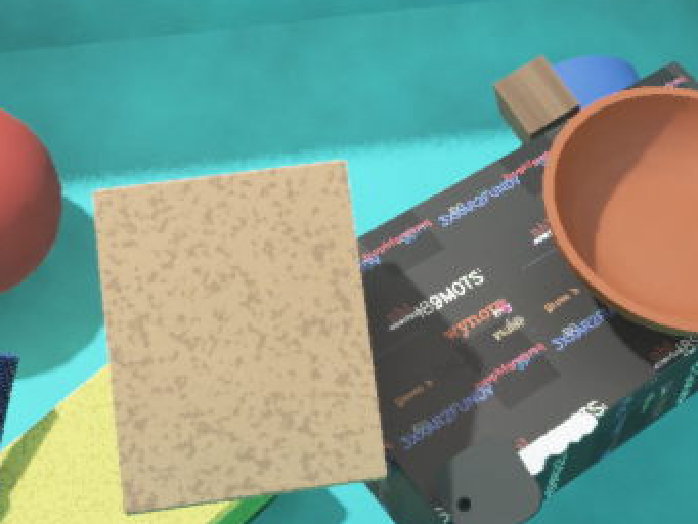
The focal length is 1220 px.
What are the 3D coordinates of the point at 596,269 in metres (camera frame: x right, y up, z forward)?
(0.074, -0.002, 0.359)

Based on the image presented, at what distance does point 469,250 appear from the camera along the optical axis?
0.374m

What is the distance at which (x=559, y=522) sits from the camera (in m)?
0.454

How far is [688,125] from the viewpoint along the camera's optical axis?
378mm

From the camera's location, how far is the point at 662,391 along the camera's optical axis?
14.24 inches

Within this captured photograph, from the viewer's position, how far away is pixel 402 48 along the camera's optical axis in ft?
1.778

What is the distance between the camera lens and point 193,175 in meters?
0.518

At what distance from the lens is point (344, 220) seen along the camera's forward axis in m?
0.311

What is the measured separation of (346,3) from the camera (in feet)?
1.774

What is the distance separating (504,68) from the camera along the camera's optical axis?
0.537 meters
